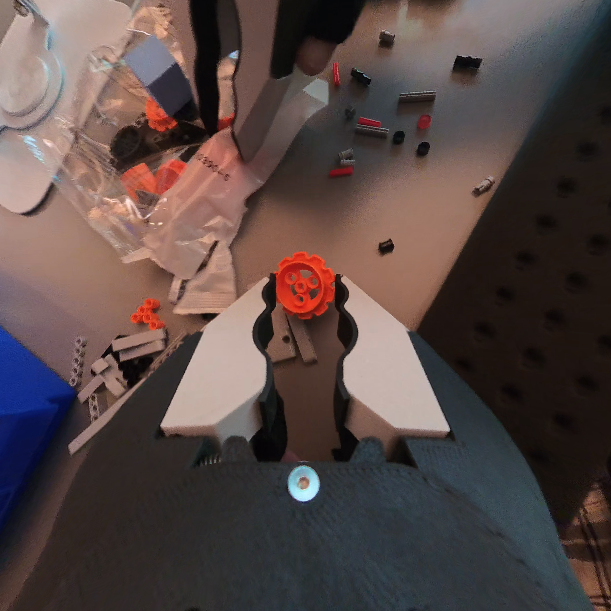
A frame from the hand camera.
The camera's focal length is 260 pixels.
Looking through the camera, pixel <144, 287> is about 0.209 m away.
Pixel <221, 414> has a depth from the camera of 0.065 m.
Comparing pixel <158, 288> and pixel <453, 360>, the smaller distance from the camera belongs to pixel <453, 360>.
